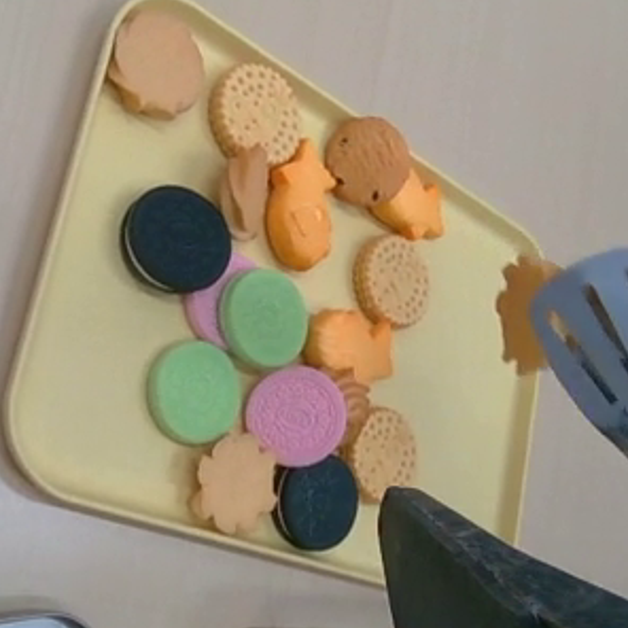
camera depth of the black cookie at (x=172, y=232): 343 millimetres
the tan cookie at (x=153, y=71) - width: 41 millimetres
